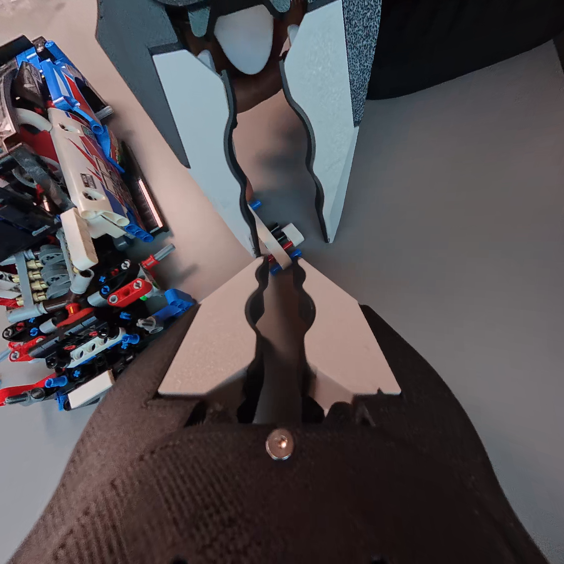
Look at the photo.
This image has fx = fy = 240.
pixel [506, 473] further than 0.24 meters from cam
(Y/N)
N.
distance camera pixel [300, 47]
About 0.090 meters.
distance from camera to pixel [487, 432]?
About 0.118 meters.
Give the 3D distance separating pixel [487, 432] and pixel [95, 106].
About 0.376 meters.
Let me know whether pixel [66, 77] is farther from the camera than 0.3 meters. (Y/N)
N.
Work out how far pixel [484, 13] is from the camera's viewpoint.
About 0.162 meters.
